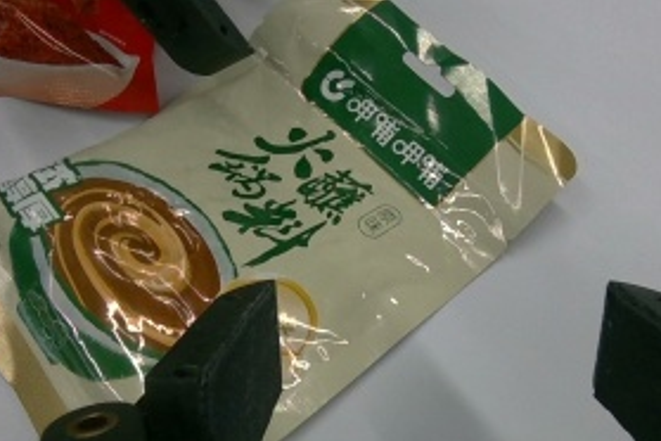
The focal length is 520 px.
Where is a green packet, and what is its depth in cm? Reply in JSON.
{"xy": [344, 171], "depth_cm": 18.0}
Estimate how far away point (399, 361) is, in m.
0.15
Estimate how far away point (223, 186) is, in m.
0.16
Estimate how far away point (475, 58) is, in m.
0.23
